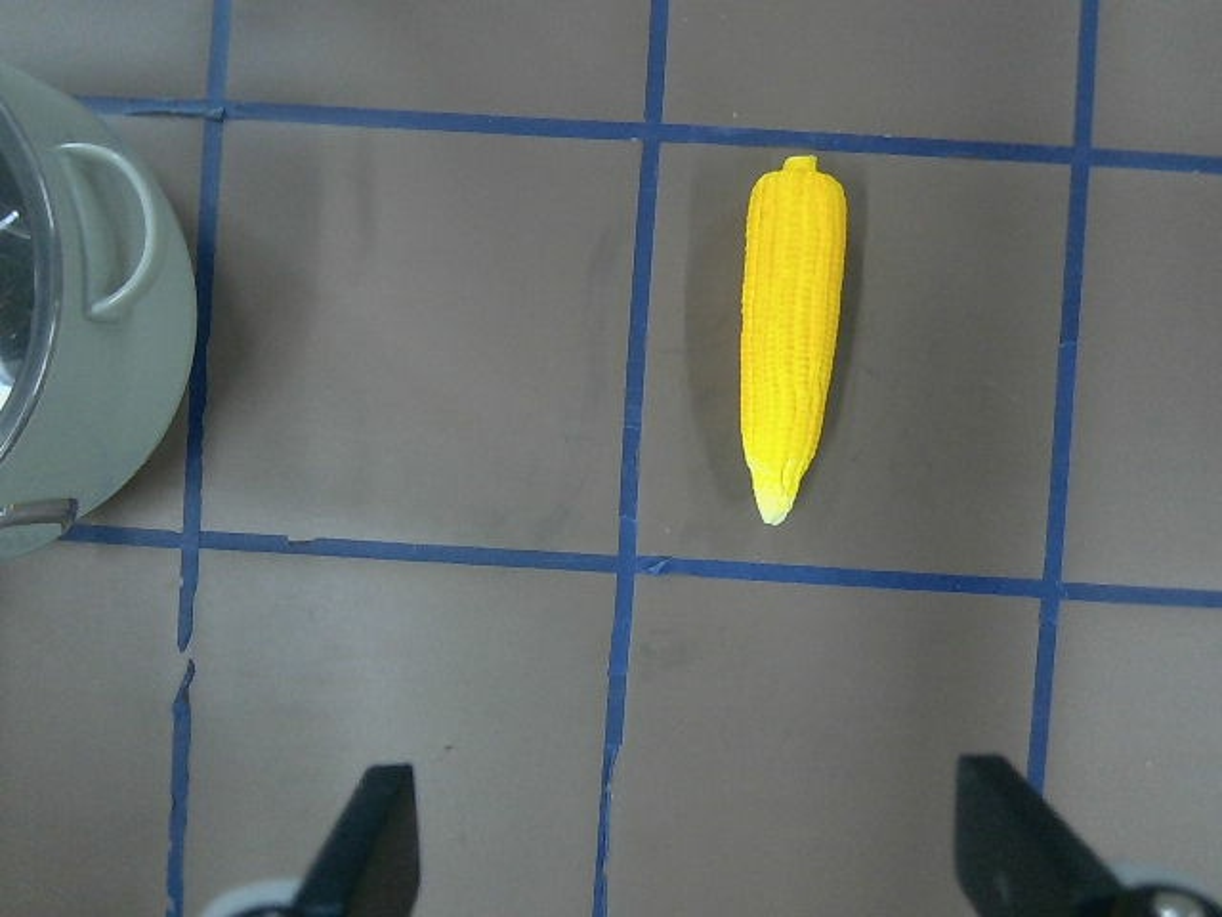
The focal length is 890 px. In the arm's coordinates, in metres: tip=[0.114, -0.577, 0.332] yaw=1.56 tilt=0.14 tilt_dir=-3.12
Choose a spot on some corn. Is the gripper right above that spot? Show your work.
Corn: at (799, 211)
Spot straight below the gripper: (647, 585)
Error right in the picture ≈ 0.080 m
Error up in the picture ≈ 0.191 m
Picture right, in the arm's axes = (cos(yaw), sin(yaw)) = (cos(1.56), sin(1.56)) = (0.011, 1.000)
Picture up, in the arm's axes = (-sin(yaw), cos(yaw)) = (-1.000, 0.011)
Move = error right * picture right + error up * picture up = 0.080 * (0.011, 1.000) + 0.191 * (-1.000, 0.011) = (-0.190, 0.082) m
New position = tip + move = (0.114, -0.577) + (-0.190, 0.082) = (-0.076, -0.495) m
Length of the move = sqrt((-0.190)^2 + 0.082^2) = 0.207 m
Lined up (within 0.02 m)? 0.207 >= 0.02, so no
